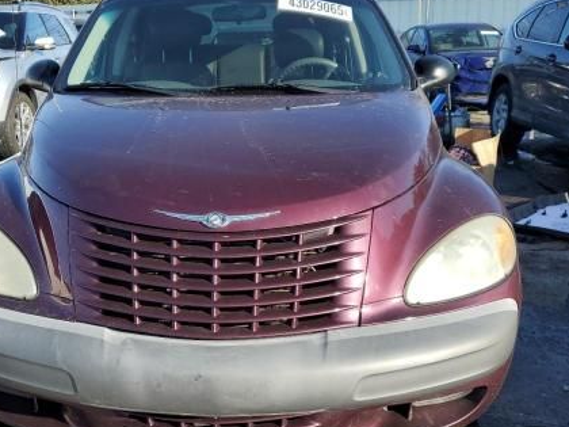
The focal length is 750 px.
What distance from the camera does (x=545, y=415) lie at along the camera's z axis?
118 inches

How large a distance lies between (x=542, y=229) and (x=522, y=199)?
123 cm

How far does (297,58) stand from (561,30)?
514 cm

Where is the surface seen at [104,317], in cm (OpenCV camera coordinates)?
(-52, 30, 214)

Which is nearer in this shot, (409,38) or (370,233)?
(370,233)

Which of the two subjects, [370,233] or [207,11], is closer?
[370,233]

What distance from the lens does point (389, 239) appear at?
226 cm

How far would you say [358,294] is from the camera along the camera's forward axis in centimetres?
217

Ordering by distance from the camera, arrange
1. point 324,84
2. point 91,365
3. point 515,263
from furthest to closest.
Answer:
point 324,84 → point 515,263 → point 91,365

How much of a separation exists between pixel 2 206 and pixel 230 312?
90 centimetres

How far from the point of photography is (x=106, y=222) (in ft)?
7.25

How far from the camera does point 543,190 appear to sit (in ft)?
23.4

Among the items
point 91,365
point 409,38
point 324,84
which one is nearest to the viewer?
point 91,365

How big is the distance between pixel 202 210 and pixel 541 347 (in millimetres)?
2170

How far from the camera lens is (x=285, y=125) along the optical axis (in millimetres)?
2733

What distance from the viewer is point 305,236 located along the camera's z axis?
86.0 inches

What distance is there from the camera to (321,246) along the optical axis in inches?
85.9

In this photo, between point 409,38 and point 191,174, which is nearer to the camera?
point 191,174

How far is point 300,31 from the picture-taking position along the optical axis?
3.66m

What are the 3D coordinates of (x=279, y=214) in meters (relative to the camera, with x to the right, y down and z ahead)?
(-0.01, 0.00, 2.17)

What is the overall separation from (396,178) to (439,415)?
74 cm

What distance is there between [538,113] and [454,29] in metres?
7.27

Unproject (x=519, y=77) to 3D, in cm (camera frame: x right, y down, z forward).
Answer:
(253, -146, 839)
